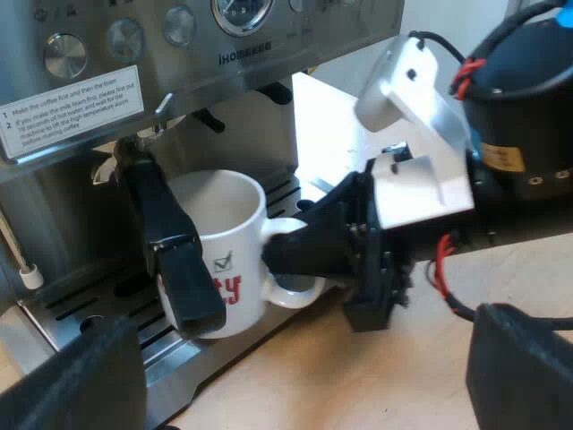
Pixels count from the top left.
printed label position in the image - x=72, y=112
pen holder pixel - Not found.
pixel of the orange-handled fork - No orange-handled fork in view.
